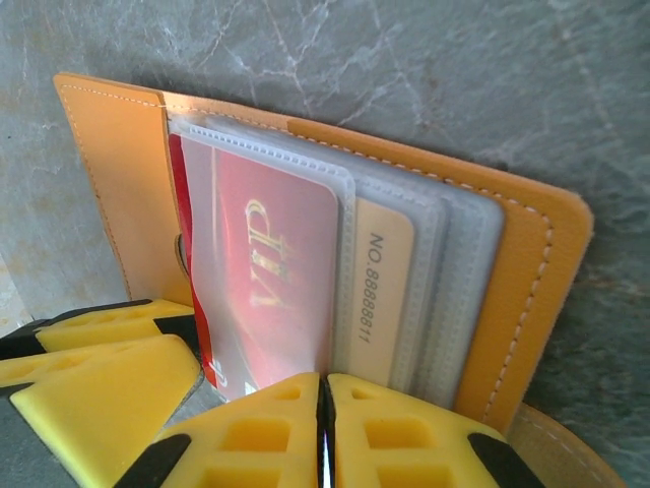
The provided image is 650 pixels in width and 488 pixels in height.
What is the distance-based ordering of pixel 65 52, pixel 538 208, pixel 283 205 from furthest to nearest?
pixel 65 52 > pixel 283 205 > pixel 538 208

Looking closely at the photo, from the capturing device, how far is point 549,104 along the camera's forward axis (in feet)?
0.177

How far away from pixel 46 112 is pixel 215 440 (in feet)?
0.658

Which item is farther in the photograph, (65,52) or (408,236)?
(65,52)

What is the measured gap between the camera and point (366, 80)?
0.071m

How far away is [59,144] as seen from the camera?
0.195 m

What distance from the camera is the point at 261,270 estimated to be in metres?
0.092

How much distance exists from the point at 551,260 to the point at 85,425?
0.108 metres

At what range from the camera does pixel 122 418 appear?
0.102 m

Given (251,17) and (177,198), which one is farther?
(177,198)

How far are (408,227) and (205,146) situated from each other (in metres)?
0.053

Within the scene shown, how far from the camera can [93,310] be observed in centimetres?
15.5

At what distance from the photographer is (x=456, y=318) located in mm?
66

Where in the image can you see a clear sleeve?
(462,254)

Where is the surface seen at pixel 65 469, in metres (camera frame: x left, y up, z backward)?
(0.062, -0.054, -0.093)

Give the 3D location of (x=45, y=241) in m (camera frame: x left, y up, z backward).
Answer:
(0.211, -0.001, -0.292)

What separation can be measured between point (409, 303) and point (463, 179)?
2.3cm

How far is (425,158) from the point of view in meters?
0.065
